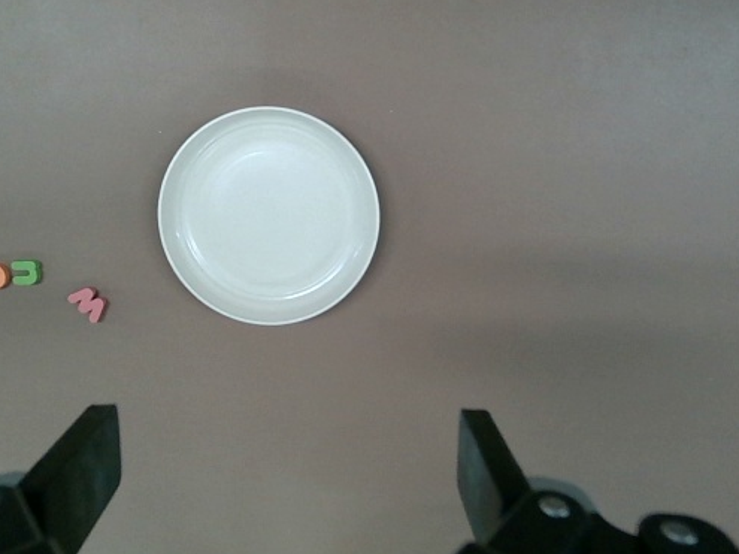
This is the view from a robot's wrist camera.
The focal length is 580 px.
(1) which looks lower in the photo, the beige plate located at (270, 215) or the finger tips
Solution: the finger tips
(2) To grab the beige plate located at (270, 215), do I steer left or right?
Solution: left
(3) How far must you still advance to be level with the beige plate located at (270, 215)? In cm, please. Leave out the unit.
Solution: 37.5
